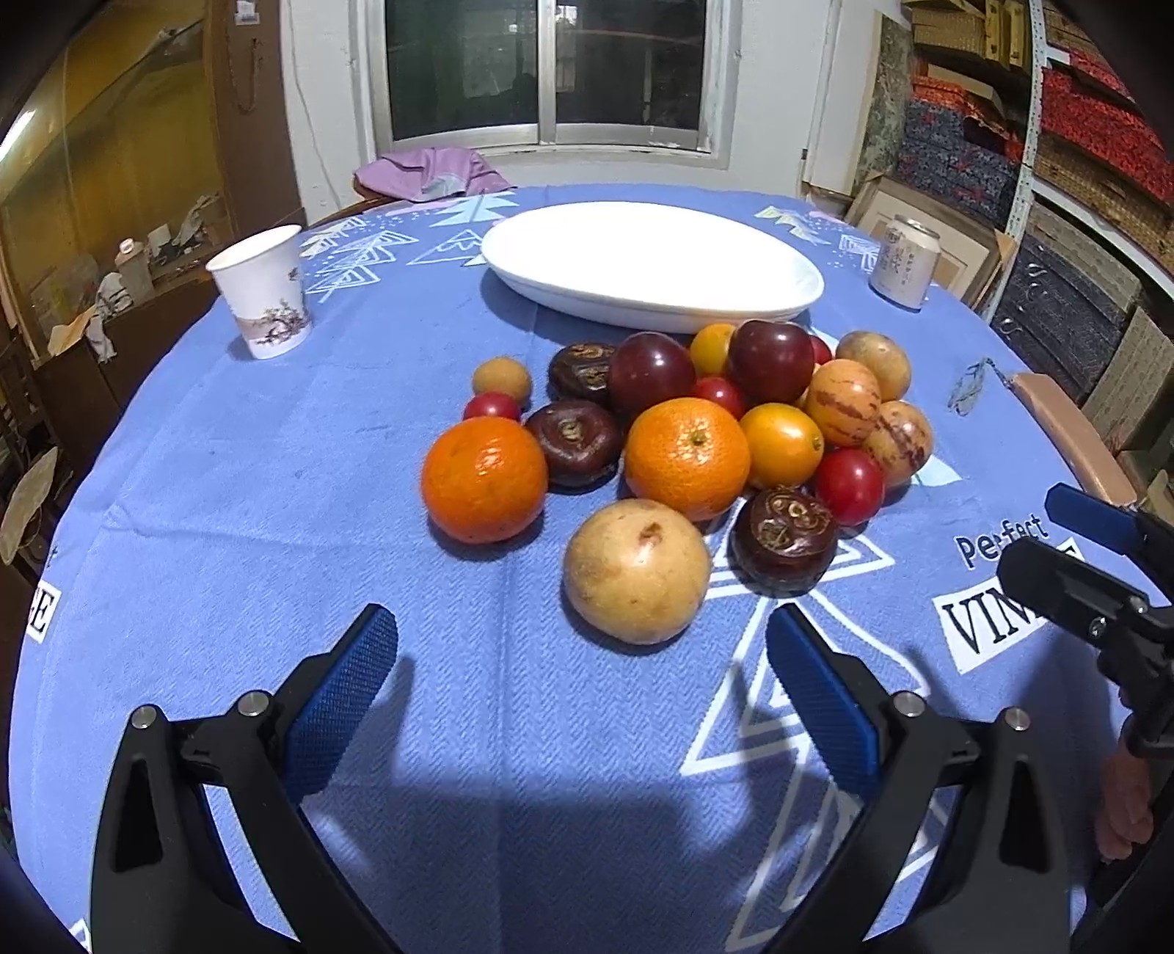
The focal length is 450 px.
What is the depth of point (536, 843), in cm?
9.6
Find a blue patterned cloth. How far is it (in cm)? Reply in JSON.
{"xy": [532, 789], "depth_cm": 10.7}
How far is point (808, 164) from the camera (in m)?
1.121
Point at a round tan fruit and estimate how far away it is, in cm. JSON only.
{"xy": [637, 561], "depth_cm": 12.3}
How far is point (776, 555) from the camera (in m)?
0.142
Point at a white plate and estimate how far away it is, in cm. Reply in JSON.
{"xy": [670, 269], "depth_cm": 33.1}
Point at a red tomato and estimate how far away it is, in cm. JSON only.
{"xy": [850, 481], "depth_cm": 15.9}
